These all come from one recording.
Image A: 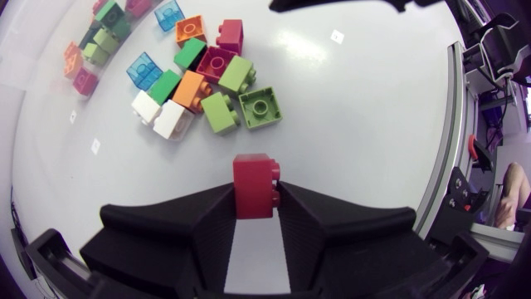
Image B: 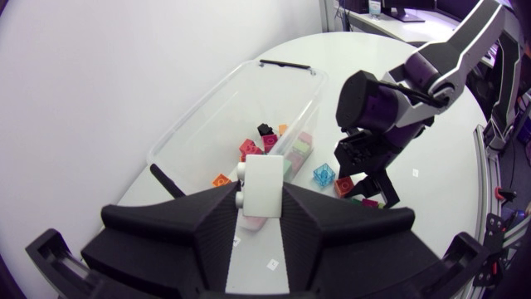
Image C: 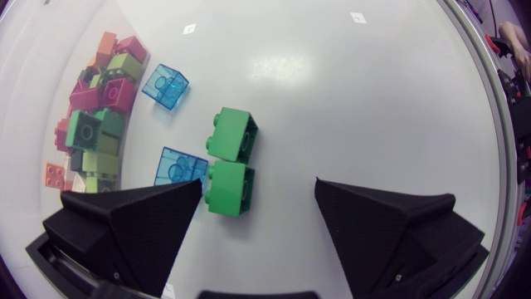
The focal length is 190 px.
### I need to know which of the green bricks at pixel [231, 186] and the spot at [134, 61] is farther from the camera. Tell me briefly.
The spot at [134, 61], I'd say.

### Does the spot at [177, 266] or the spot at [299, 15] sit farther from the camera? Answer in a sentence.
The spot at [299, 15], it's more distant.

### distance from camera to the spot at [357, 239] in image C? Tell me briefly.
Maybe 0.061 m.

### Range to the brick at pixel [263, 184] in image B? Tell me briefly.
Close to 0.090 m.

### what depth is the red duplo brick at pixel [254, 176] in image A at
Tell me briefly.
Roughly 0.093 m from the viewpoint.

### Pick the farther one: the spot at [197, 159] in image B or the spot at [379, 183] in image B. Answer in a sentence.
The spot at [197, 159] in image B is further.

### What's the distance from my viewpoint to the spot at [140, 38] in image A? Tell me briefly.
0.195 m from the camera.

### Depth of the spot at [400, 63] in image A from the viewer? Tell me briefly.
Roughly 0.196 m from the viewpoint.

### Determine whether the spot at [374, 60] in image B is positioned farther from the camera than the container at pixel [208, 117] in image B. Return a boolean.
True

